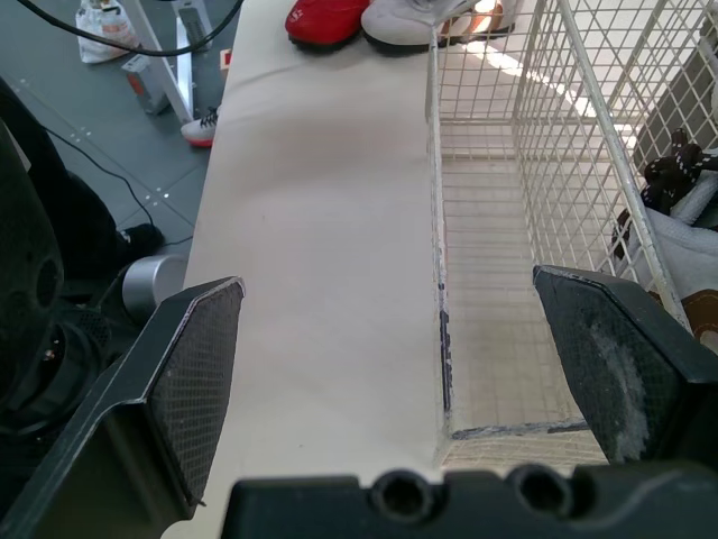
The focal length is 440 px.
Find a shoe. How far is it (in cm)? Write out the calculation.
Position in the image: (320, 25)
Edges: (285, 25), (360, 25)
Span in the image = 360 − 285 = 75 px
Real span ≈ 7.6 cm
Depth = focal length × real span / span in the image = 440 × 7.6 / 75 = 44.6 cm
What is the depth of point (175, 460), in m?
0.07
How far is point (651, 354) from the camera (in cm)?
6.3
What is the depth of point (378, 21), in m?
0.41
